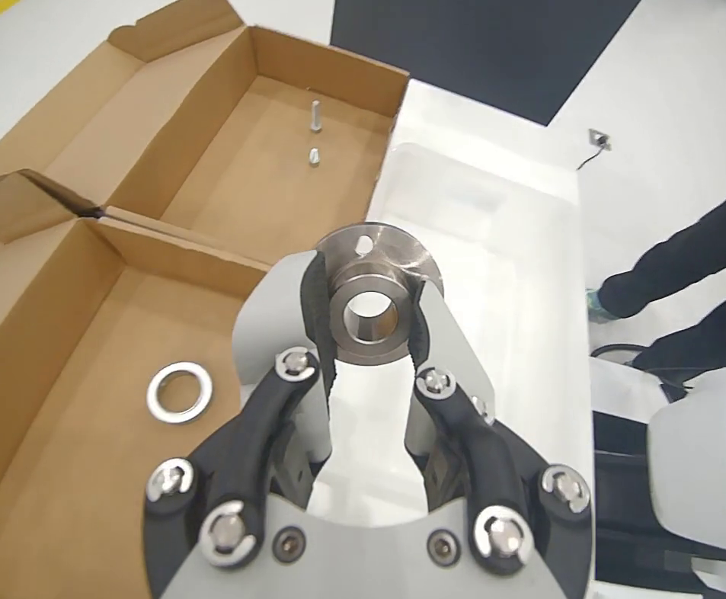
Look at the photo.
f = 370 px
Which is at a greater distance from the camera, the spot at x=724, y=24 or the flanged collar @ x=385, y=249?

spot at x=724, y=24

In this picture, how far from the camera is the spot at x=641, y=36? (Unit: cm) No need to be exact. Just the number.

252

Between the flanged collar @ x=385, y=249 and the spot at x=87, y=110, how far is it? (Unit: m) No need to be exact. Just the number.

0.56

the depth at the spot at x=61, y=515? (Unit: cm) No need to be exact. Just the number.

26

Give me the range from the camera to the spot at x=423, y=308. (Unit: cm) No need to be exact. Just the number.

11

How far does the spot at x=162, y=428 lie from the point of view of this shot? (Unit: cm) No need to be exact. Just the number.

30

